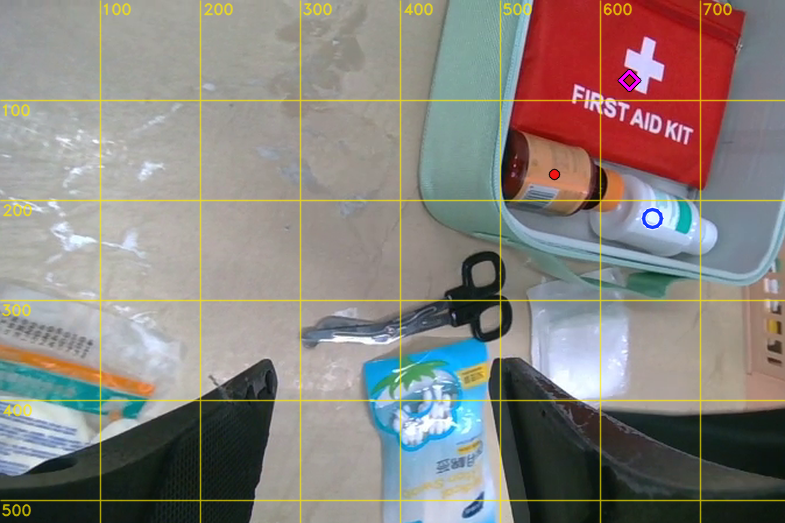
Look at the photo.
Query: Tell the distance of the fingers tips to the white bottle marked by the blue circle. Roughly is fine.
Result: ~255 mm.
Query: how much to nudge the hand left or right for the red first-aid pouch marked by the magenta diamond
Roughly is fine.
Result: 150 mm right.
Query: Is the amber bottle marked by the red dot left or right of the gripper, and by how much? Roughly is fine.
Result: 86 mm right.
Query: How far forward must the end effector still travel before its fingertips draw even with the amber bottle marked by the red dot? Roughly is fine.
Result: ~161 mm.
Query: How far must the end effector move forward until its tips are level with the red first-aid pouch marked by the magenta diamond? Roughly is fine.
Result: ~247 mm.
